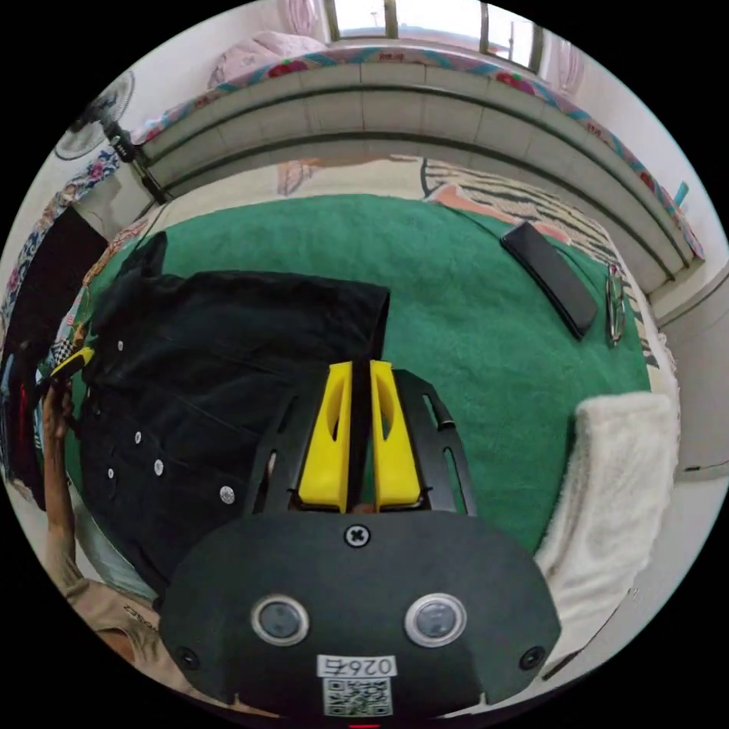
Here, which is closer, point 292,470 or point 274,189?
point 292,470

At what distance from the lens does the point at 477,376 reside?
0.571 ft

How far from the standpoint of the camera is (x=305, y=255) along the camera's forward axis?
0.218 m

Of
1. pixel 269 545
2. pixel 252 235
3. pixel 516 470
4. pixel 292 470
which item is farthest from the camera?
pixel 252 235

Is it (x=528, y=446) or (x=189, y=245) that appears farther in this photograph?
(x=189, y=245)

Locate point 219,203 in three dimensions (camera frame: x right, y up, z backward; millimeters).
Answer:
(-296, 330, -306)

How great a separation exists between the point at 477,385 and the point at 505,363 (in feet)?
0.124

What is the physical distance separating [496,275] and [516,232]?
3.40 inches

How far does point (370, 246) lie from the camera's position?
21.4 cm

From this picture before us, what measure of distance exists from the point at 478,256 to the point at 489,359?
120 mm

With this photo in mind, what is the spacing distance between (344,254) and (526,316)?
20.6 cm

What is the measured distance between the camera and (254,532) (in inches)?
1.63

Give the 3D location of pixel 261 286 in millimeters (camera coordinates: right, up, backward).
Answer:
(-104, 79, -195)

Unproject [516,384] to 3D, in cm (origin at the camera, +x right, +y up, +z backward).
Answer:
(14.0, -1.8, -16.9)

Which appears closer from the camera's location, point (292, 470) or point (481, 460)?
point (292, 470)

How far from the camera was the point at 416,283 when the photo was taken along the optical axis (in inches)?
7.96

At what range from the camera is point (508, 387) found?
6.67 inches

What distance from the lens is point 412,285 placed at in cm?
20.2

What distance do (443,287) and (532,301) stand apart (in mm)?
108

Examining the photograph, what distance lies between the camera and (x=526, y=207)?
10.02 inches

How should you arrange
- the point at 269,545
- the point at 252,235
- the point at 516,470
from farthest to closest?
the point at 252,235 → the point at 516,470 → the point at 269,545

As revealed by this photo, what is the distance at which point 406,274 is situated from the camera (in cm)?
20.5

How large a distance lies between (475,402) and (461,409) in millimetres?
15
